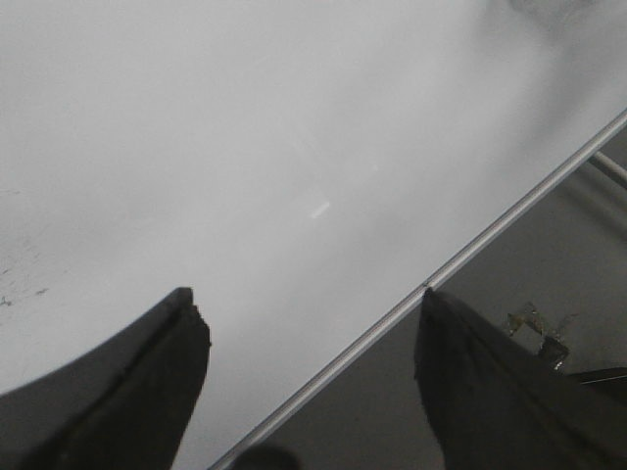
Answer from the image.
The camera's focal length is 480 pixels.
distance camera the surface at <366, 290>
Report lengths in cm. It's roughly 41.7 centimeters from the lens.
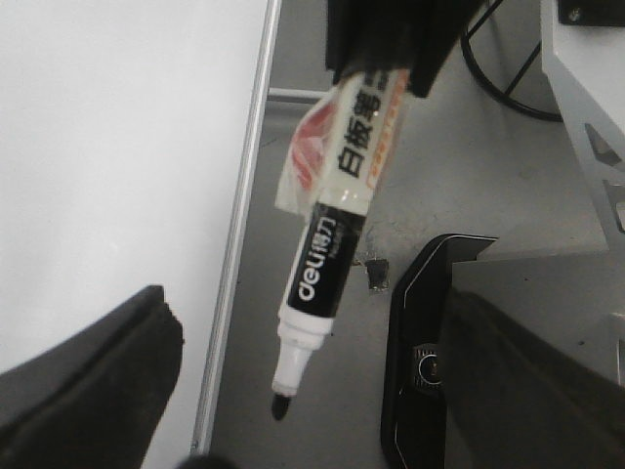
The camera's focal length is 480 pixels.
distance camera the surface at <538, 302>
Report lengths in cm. It's roughly 62.0 centimeters from the lens.
